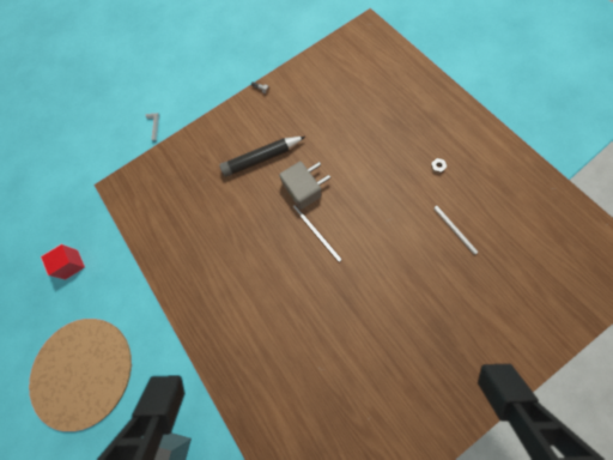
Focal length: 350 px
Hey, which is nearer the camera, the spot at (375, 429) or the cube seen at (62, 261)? The spot at (375, 429) is nearer.
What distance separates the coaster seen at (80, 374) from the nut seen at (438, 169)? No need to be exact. Best guess: 42 centimeters.
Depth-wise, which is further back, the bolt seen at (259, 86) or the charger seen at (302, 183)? The farther one is the bolt.
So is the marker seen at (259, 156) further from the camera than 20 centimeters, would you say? yes
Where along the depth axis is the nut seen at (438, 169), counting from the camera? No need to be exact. It's about 37 centimeters away.
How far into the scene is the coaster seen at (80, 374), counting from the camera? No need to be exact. Its depth is about 34 centimeters.
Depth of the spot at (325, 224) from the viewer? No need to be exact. Somewhere near 37 centimeters.
